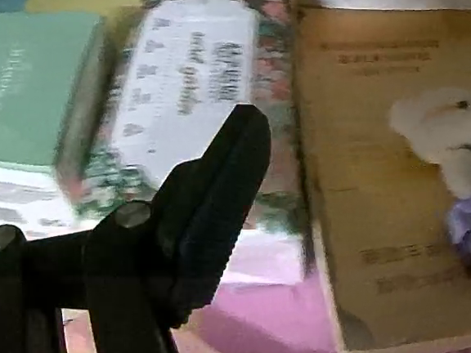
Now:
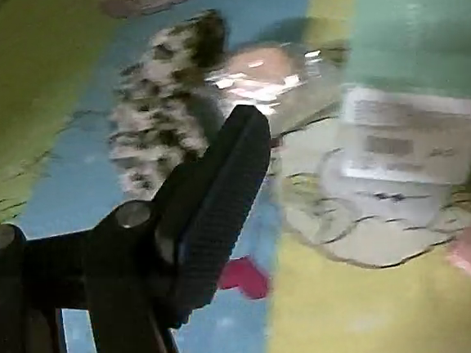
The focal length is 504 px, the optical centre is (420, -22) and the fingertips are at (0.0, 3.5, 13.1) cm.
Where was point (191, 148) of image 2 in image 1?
out of view
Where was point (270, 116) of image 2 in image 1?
out of view
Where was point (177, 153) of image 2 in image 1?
out of view
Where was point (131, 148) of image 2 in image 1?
out of view
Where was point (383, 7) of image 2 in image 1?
out of view
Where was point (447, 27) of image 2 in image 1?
[41, 76]
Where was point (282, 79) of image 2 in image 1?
out of view
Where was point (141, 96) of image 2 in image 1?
out of view
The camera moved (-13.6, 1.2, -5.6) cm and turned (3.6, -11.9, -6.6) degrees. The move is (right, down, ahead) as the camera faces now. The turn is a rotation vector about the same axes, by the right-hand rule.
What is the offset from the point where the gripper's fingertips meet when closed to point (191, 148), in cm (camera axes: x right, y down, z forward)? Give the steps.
In image 1: out of view, so can't triangulate
Estimated depth ≈ 18.9 cm
Right of the camera ≈ -9.7 cm
Down from the camera ≈ 7.2 cm
Offset = (right, down, depth) - fingertips = (-9.7, 7.2, 18.9) - (0.0, 3.5, 13.1) = (-9.7, 3.7, 5.8) cm
Between the fingers? no
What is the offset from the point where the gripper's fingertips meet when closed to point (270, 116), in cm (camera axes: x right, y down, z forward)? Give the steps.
In image 1: out of view, so can't triangulate
Estimated depth ≈ 21.7 cm
Right of the camera ≈ -6.9 cm
Down from the camera ≈ 6.3 cm
Offset = (right, down, depth) - fingertips = (-6.9, 6.3, 21.7) - (0.0, 3.5, 13.1) = (-6.9, 2.8, 8.6) cm
Between the fingers? no
